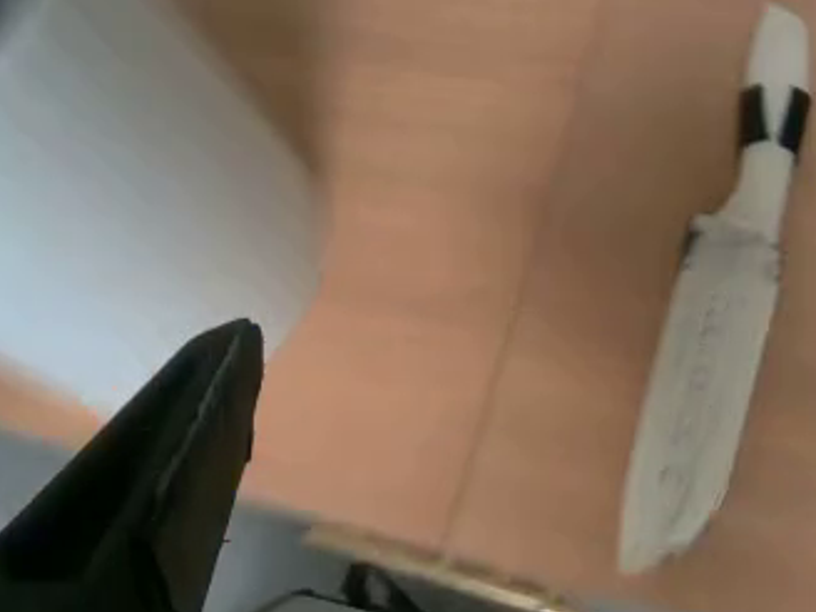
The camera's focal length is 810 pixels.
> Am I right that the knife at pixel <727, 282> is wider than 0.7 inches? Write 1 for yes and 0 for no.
1
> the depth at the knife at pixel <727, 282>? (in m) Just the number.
0.342
